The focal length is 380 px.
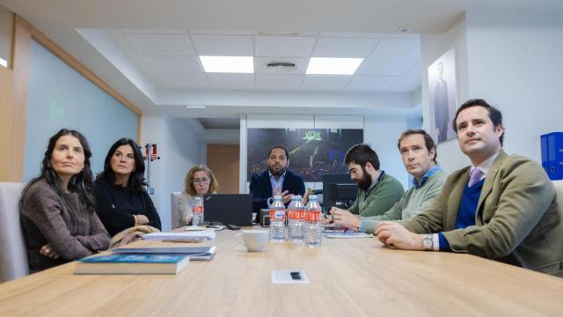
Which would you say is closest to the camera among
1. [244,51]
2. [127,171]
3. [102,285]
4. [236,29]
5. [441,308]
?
[441,308]

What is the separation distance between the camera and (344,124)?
21.2 feet

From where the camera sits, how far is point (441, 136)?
131 inches

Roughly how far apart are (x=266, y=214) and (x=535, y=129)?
85.2 inches

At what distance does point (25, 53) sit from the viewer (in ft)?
10.2

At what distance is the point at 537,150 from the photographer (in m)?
2.91

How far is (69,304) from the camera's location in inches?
25.8

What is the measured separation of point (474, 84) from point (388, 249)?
2133 mm

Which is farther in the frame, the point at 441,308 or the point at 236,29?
the point at 236,29

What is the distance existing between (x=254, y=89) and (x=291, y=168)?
1436 mm

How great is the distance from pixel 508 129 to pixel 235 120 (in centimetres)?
596

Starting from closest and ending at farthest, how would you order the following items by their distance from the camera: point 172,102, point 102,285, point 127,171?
point 102,285
point 127,171
point 172,102

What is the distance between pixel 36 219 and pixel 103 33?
9.12 ft

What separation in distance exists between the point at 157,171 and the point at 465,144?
529cm

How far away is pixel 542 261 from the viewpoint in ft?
4.43

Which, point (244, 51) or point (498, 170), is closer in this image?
point (498, 170)

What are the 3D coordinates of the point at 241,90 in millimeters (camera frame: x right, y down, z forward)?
(-615, -1048, 5859)

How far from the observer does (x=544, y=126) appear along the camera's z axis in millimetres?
2922

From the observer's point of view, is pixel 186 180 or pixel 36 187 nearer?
pixel 36 187

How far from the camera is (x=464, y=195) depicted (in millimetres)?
1627

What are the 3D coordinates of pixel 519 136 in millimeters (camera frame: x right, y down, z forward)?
(1807, -170, 2896)

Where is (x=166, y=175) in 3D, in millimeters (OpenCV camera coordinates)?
(-1945, 291, 6461)

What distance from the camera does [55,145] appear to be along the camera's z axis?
78.2 inches
